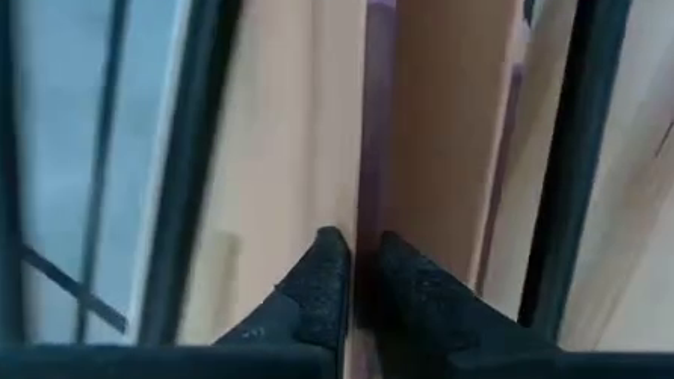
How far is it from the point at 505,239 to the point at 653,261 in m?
0.05

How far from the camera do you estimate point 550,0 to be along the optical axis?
0.625ft

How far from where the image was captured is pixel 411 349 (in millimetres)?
73

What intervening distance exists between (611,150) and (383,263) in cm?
14.4

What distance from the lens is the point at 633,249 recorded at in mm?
194

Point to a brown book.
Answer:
[455,61]

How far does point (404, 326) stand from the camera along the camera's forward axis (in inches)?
2.97

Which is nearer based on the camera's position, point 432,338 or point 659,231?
point 432,338

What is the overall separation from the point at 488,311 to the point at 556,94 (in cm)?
15.4

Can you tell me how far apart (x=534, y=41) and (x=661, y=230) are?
0.09 m

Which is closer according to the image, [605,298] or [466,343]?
[466,343]

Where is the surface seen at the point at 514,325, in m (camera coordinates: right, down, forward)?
(0.023, 0.018, 0.066)

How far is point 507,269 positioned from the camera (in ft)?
0.71

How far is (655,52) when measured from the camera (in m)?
0.18

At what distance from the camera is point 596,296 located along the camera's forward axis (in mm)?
204

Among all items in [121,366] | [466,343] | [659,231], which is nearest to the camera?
[121,366]

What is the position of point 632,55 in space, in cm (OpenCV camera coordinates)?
(10.9, -5.0, 18.2)

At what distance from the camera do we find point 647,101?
0.600 feet
